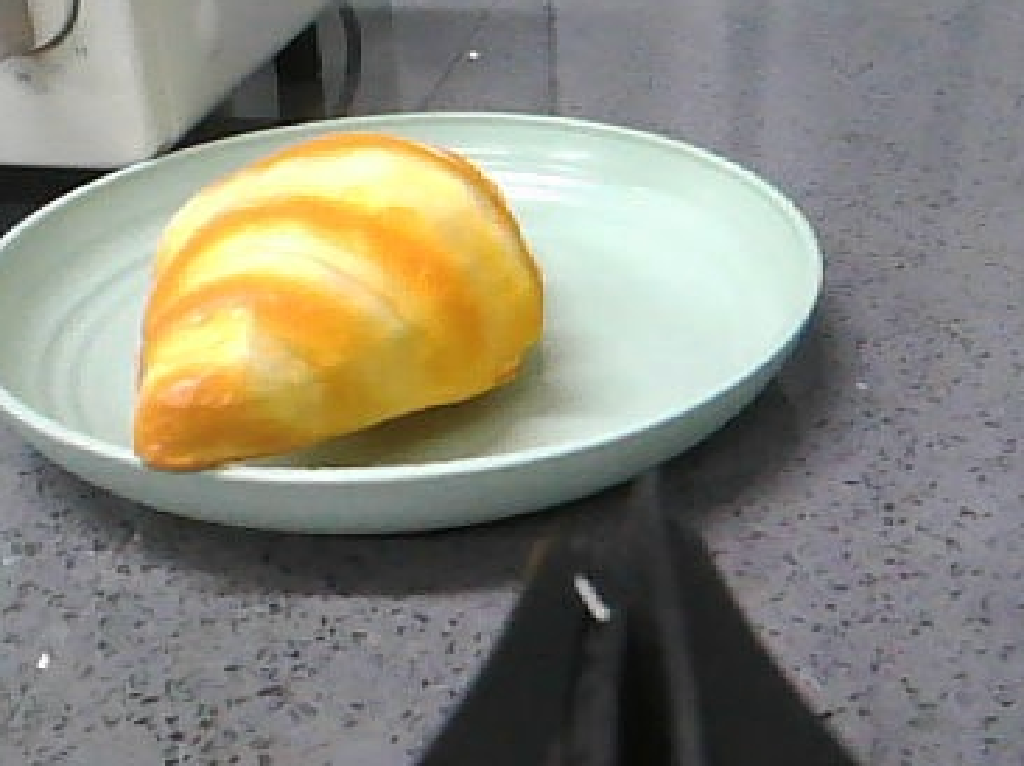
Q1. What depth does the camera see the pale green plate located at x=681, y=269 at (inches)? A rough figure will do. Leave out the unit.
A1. 15

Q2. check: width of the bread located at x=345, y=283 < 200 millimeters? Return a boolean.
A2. true

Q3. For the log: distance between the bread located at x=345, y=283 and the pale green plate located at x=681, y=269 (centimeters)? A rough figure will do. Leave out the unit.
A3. 13

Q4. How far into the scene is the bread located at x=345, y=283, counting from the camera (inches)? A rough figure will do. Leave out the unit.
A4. 10

